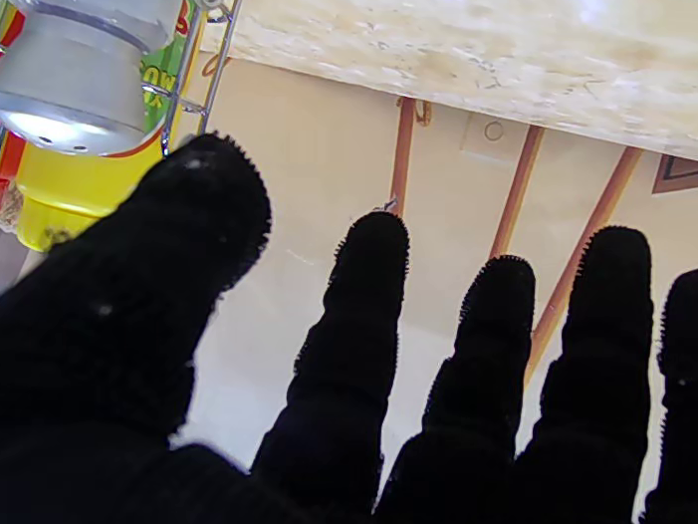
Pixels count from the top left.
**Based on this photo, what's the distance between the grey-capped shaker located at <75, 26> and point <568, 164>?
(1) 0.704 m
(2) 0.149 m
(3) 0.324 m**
3

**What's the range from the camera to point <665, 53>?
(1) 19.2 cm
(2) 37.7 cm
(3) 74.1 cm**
1

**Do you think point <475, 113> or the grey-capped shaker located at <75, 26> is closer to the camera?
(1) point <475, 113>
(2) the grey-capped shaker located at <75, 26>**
2

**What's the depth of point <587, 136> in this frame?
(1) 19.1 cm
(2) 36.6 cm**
2

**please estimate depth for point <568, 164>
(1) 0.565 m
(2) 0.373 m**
2

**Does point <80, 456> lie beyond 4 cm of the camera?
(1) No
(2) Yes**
2

